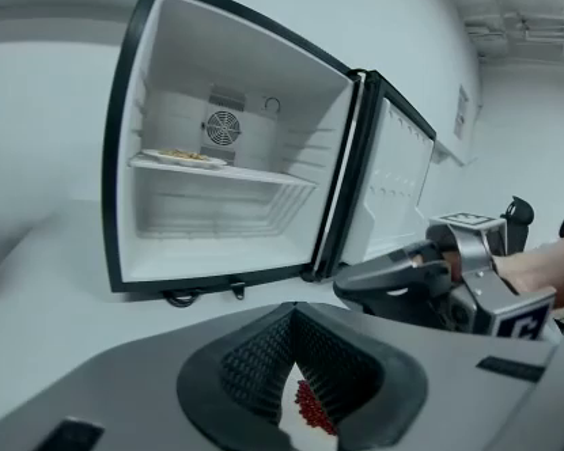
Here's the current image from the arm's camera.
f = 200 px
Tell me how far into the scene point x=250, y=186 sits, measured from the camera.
about 55.9 cm
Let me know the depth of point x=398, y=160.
about 47.7 cm
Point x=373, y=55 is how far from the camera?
about 80.7 cm
